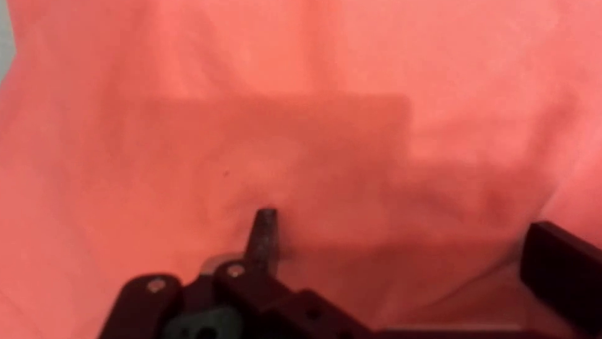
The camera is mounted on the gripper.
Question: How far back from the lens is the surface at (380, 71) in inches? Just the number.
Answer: 5.8

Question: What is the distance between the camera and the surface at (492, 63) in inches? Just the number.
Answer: 5.6

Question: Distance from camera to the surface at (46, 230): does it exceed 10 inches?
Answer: no

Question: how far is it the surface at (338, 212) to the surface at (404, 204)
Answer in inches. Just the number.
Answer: 0.9

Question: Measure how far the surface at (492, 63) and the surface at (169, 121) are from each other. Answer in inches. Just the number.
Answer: 4.3

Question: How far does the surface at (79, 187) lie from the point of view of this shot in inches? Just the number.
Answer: 6.6

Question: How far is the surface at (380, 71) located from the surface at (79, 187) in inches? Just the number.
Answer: 4.5

